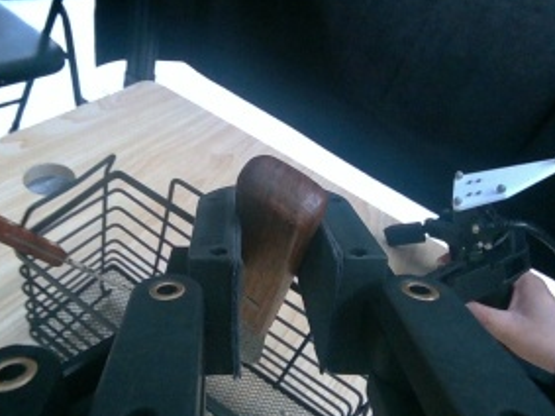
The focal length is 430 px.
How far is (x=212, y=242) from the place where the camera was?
0.081 metres

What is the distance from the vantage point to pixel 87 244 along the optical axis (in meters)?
0.362

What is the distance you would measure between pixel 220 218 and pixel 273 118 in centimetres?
141.6

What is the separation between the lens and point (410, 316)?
6.7 centimetres

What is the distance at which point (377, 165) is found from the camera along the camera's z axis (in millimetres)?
1366

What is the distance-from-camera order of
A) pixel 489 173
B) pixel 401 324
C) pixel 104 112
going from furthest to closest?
pixel 104 112 > pixel 489 173 > pixel 401 324

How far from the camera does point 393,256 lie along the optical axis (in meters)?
0.487

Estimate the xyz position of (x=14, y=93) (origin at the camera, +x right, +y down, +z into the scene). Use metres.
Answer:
(-0.908, -0.398, 1.374)

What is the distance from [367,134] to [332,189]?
840mm

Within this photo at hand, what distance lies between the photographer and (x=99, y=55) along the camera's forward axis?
4.443 ft

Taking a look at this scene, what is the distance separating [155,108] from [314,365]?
14.98 inches

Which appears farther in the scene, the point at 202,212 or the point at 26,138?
the point at 26,138

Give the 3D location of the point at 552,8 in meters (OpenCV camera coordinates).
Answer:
(0.600, -0.439, 1.010)

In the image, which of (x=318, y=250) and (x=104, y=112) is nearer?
(x=318, y=250)

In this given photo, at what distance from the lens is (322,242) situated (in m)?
0.087

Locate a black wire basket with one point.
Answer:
(99, 232)

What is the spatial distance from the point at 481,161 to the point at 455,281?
0.940 metres

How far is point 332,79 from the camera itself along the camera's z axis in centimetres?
131.5
